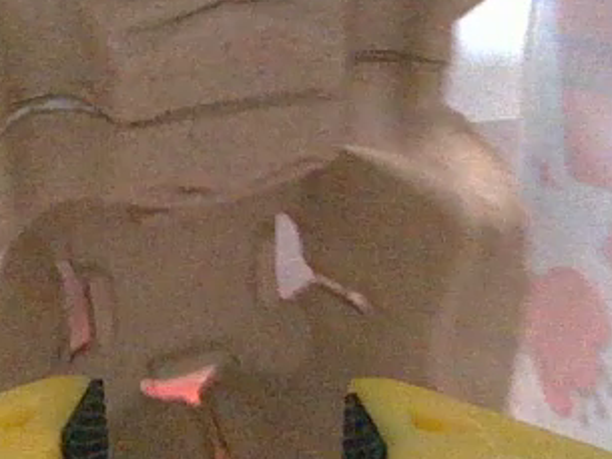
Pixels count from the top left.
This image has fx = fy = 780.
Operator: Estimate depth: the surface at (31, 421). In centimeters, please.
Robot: It's about 7.7 centimeters away.
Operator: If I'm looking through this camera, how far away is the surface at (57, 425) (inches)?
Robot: Maybe 3.0 inches.
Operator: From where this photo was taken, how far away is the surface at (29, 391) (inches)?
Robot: Somewhere near 3.3 inches.
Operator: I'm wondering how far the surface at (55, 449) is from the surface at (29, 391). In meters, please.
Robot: Close to 0.013 meters.
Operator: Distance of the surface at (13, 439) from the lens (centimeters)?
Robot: It's roughly 7.3 centimeters from the lens.
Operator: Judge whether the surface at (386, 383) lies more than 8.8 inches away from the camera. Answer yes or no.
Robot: No.
